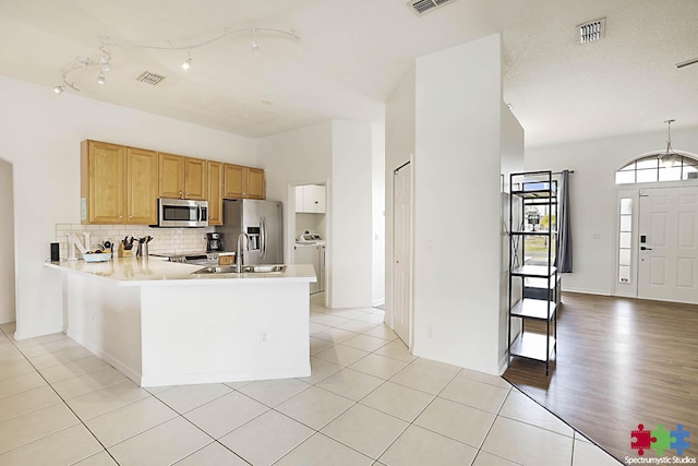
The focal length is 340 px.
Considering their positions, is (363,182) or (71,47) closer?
(71,47)

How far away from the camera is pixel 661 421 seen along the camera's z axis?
2.34m

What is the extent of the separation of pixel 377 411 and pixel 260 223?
400cm

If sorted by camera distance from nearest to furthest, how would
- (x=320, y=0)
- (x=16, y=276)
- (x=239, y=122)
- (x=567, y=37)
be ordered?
(x=320, y=0) → (x=567, y=37) → (x=16, y=276) → (x=239, y=122)

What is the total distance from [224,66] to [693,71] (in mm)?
5046

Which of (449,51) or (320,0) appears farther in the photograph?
(449,51)

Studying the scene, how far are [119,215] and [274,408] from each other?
3.58 meters

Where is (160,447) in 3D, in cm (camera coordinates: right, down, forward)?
(-112, 128, 204)

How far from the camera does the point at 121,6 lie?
102 inches

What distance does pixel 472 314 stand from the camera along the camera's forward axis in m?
3.19

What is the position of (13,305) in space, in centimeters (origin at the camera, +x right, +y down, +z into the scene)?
(-472, 101, 484)

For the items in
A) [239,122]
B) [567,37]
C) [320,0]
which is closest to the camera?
[320,0]

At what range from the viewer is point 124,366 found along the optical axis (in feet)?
10.1

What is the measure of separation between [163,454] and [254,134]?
17.5 feet

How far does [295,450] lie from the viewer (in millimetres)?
2020

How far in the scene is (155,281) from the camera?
2674 mm

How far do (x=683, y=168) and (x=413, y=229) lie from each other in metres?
5.83

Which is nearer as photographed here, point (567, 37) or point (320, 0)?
point (320, 0)

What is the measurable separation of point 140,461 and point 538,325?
15.0 ft

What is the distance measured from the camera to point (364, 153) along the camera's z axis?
5.50 meters

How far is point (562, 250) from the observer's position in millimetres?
6887

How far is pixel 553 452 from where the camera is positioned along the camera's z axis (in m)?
2.02

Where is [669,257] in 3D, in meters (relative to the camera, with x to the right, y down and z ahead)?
(5.68, 0.43, 6.09)
